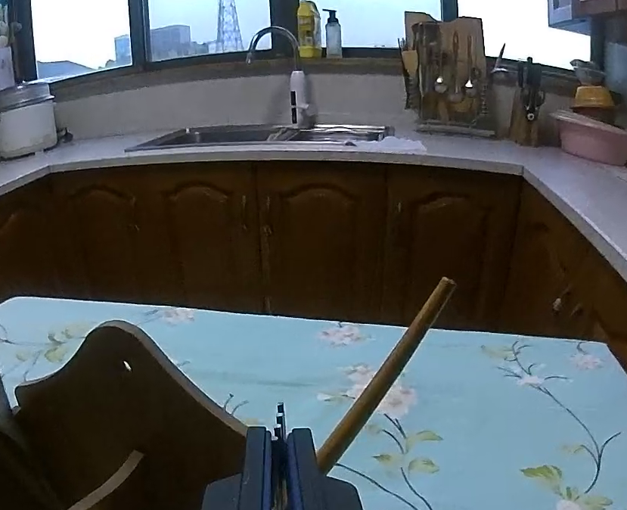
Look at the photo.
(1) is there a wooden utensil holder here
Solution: Yes
